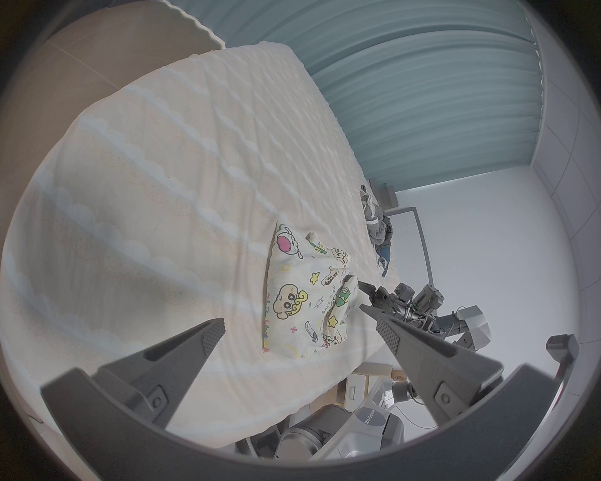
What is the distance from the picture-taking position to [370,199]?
89.0 cm

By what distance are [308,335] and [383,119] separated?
5.641 ft

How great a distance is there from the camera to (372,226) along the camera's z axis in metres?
0.849

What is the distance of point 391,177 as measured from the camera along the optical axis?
1795 mm

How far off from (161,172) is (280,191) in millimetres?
200

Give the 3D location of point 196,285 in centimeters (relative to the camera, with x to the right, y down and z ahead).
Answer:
(-10.5, 4.6, 14.4)

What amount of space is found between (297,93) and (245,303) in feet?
2.316

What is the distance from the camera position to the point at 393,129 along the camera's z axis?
3.975 feet

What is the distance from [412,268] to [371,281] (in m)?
1.116

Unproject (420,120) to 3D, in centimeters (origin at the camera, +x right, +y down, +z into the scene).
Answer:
(111.5, -109.9, 105.3)

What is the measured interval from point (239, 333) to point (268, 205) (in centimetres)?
19.2

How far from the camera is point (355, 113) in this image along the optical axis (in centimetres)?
116.6

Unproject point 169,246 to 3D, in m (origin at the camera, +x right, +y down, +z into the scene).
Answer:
(-0.125, 0.006, 0.129)

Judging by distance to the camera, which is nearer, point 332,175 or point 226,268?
point 226,268

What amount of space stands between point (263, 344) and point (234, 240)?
143 mm

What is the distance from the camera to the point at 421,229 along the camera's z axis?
1.608m

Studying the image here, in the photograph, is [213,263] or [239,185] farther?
[239,185]

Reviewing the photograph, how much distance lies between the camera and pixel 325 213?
445 millimetres

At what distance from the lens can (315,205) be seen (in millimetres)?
400

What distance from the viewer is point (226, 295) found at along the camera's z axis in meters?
0.170

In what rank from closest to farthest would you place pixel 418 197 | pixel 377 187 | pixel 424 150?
pixel 424 150 < pixel 418 197 < pixel 377 187

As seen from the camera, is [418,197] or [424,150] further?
[418,197]

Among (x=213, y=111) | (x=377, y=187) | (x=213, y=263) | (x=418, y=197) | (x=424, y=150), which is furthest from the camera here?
(x=377, y=187)
